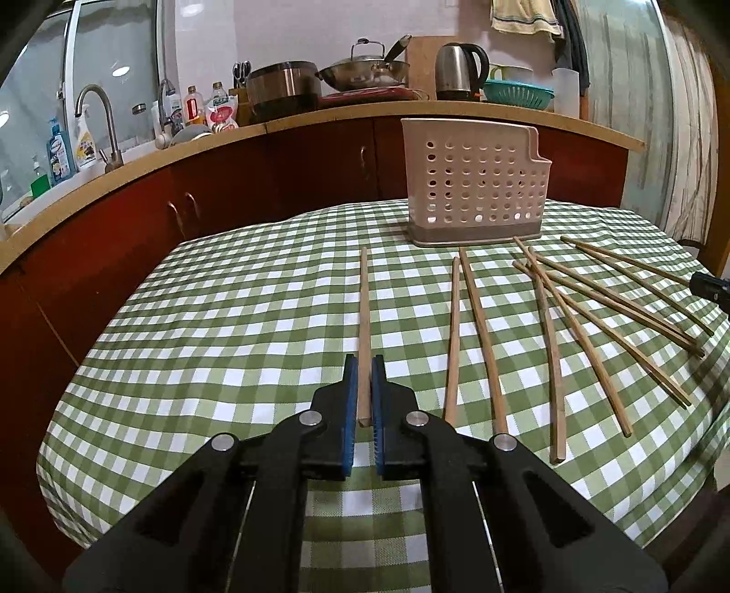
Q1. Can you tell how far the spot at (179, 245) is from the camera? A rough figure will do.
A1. about 44 cm

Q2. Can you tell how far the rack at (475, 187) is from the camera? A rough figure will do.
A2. about 28 cm

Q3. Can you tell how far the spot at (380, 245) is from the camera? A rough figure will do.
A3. about 33 cm

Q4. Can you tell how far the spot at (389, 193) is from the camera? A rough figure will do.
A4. about 77 cm

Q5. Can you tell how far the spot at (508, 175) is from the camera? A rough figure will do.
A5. about 27 cm

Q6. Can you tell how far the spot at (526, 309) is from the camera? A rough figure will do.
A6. about 21 cm

